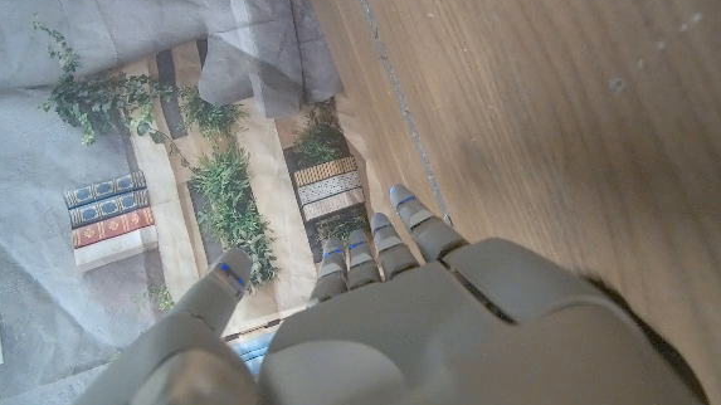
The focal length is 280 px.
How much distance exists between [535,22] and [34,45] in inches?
33.41

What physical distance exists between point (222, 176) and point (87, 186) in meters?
0.238

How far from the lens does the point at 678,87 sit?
0.087 metres

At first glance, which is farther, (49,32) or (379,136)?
(49,32)

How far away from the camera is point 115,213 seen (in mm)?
497

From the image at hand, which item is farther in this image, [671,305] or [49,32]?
[49,32]

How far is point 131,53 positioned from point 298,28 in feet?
1.112

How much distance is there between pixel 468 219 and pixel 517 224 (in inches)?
2.55

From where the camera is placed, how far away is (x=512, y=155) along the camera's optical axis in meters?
0.165

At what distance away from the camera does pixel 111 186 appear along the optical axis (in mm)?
501

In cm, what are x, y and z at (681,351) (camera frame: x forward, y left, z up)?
(11.1, -12.4, -5.3)

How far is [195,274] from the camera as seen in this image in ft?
1.634

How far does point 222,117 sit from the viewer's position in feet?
1.705

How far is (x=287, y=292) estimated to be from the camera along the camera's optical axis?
19.87 inches

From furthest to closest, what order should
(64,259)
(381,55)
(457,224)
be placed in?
(64,259) → (381,55) → (457,224)

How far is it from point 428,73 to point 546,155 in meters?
0.117

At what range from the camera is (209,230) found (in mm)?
511

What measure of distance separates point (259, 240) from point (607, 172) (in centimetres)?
49.8

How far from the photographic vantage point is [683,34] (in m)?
0.082

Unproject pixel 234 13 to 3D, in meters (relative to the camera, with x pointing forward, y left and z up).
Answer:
(0.576, 0.254, 0.350)

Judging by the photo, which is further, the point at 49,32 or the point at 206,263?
the point at 49,32

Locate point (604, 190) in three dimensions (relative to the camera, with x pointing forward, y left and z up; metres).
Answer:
(0.119, -0.100, 0.004)

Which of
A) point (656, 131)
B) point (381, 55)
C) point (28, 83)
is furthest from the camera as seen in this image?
point (28, 83)
